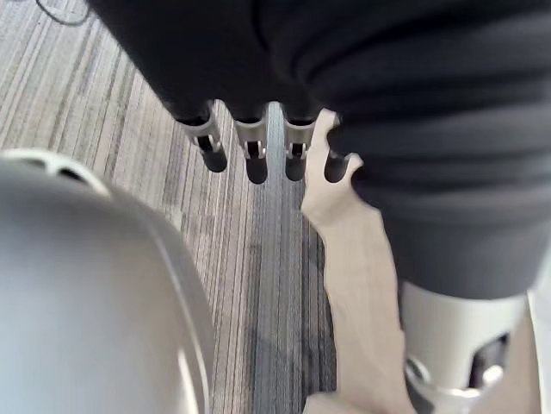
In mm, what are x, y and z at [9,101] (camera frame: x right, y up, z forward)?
(-534, 225, 501)

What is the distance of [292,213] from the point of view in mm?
642

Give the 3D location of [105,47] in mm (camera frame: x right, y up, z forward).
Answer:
(-400, 384, 587)

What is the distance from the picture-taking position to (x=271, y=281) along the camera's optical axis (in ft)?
1.92

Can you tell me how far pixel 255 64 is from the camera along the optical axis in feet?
0.26

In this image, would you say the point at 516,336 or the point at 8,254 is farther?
the point at 516,336

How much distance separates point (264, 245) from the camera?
1.966 ft

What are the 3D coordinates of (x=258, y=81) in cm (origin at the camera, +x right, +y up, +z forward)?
(-0.8, 4.5, 8.6)

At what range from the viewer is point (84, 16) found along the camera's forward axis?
1.928 ft

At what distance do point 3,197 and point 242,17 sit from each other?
0.16 m

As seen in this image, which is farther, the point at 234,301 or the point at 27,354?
the point at 234,301

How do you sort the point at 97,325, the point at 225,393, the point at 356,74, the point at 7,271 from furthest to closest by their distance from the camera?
the point at 225,393 > the point at 97,325 > the point at 7,271 > the point at 356,74

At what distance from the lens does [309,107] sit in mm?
106

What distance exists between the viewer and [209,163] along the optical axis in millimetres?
173

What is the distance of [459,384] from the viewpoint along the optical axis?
0.270 ft

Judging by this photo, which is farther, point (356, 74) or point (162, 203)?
point (162, 203)

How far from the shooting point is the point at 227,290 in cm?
54.9

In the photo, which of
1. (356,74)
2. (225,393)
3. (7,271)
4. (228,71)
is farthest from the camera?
(225,393)

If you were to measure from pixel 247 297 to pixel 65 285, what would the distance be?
0.46 m

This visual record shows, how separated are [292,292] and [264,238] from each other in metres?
0.14

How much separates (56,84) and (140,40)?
672 millimetres

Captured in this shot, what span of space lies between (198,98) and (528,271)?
114 millimetres

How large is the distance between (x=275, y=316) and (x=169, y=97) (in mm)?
541
